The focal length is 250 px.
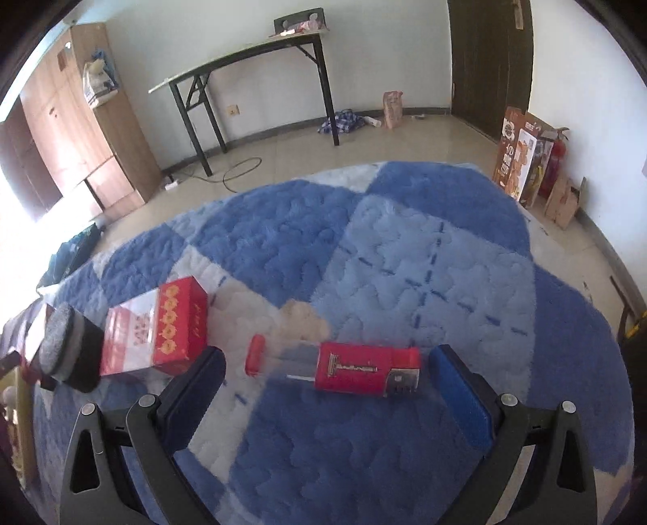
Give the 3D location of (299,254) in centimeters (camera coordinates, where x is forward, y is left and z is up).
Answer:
(14.6, 1.4, 1.6)

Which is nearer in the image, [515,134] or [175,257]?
[175,257]

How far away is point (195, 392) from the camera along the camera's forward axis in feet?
0.25

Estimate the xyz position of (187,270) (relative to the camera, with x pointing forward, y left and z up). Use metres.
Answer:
(0.157, 0.095, 0.008)

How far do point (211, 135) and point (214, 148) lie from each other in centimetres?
10.4

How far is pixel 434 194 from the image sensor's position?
0.535ft

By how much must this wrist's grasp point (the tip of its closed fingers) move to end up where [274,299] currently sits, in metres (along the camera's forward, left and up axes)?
(0.006, 0.028, 0.027)

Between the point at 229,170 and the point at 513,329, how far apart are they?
1.48 meters

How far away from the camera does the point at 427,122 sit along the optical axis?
1219mm

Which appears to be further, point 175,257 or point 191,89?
point 191,89

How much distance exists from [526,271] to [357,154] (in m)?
1.14

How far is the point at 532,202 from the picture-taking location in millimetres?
714

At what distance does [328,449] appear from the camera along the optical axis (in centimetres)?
9.4

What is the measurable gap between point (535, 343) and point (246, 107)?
1760mm

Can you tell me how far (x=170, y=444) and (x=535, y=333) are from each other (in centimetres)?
17.7

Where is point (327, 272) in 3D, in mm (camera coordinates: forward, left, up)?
(138, -2, 5)

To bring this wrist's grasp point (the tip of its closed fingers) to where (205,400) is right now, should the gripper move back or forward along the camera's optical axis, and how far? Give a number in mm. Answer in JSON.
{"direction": "back", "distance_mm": 48}

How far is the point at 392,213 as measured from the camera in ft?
0.51

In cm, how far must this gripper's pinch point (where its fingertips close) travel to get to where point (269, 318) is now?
3.4

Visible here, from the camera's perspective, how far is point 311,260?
0.472 feet

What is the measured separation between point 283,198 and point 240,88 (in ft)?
5.20

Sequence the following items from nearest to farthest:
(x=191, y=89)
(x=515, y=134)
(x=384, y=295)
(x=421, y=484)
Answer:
(x=421, y=484), (x=384, y=295), (x=515, y=134), (x=191, y=89)

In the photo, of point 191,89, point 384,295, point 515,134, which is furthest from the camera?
point 191,89

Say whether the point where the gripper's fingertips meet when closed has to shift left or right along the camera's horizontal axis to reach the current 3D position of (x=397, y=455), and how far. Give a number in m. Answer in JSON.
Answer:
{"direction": "right", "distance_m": 0.031}

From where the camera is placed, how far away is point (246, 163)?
4.141 feet

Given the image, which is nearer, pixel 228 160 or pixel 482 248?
pixel 482 248

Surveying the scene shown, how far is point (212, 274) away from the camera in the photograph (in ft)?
0.49
